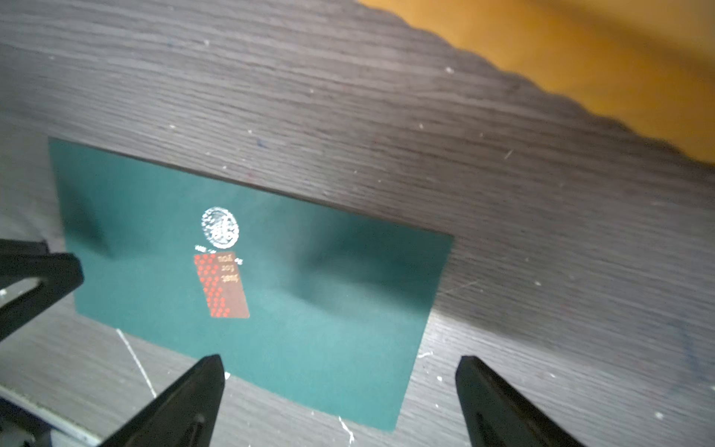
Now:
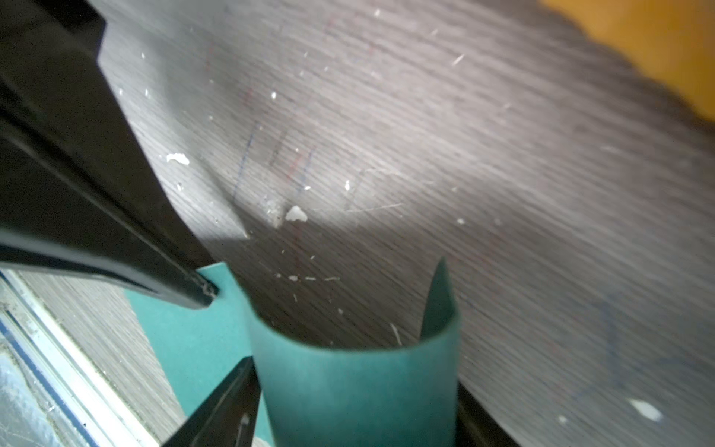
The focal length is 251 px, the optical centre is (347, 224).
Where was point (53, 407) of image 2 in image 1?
out of view
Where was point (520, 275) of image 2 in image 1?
[608, 316]
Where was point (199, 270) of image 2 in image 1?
moved
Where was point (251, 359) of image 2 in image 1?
moved
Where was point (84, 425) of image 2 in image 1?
out of view
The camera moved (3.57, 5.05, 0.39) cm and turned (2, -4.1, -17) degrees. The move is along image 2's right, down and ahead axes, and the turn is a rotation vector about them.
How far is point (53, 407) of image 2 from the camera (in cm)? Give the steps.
Same point in image 1: out of view, so can't triangulate
Estimated depth ≈ 23.2 cm
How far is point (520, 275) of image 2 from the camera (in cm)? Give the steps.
Same point in image 1: (608, 316)
Lens distortion: small
Without the rotation = (608, 316) rotated by (-2, 4.1, 17) degrees = (609, 417)
Disparity in y = 417 − 275 = 142 px
Pixels from centre = 417 − 224 = 193 px
Depth = (focal length × move down − pixels from centre × move ahead) ÷ disparity = (251 × 5.05 − 193 × 0.39) ÷ 142 = (1267.55 − 75.27) ÷ 142 = 1192.28 ÷ 142 = 8.4 cm
